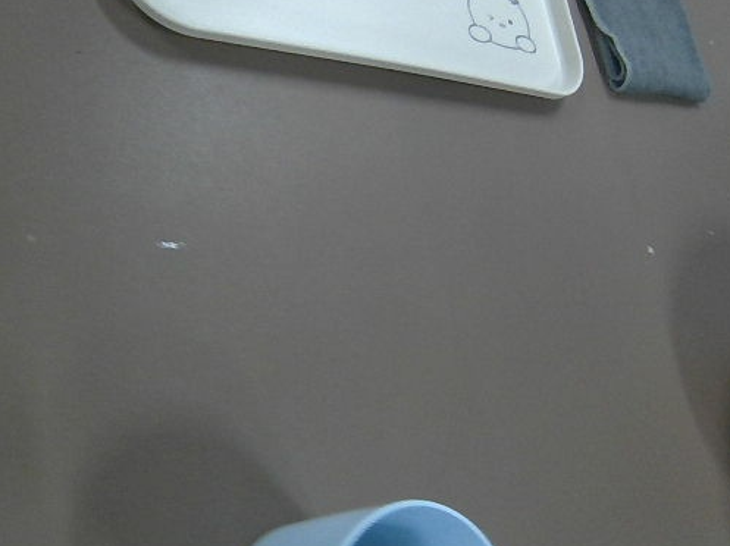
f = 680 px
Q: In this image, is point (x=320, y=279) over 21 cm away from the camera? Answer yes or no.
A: Yes
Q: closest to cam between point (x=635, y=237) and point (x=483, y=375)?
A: point (x=483, y=375)
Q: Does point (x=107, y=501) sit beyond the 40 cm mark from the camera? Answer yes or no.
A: No
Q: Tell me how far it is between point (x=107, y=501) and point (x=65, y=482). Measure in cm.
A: 1.7
